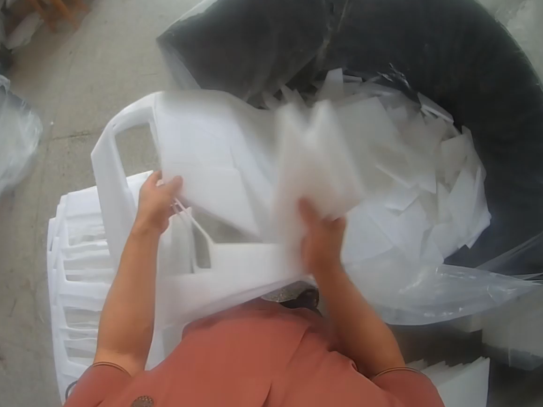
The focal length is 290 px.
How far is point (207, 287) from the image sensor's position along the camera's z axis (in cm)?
45.1

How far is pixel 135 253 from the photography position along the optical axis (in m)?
0.419

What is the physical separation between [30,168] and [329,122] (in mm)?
1956

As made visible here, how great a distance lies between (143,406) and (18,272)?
1.815 meters

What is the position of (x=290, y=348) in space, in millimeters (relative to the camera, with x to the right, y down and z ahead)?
(26, 173, 314)

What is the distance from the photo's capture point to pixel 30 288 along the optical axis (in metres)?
1.246

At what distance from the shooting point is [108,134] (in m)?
0.606

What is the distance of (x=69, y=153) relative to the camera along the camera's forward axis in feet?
4.864

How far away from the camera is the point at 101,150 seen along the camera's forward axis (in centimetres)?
61.3

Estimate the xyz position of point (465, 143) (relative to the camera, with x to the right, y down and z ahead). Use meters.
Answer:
(0.722, -0.200, 0.864)

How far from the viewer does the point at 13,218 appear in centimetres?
130.5

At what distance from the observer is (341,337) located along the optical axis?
387 mm

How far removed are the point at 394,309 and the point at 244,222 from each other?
0.486m

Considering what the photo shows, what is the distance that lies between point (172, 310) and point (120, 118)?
463mm

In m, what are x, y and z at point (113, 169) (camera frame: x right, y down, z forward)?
(-0.360, -0.074, 0.586)

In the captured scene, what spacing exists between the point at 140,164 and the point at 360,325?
1.445 metres

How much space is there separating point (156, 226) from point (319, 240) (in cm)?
26.5

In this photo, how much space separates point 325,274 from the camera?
0.415 meters
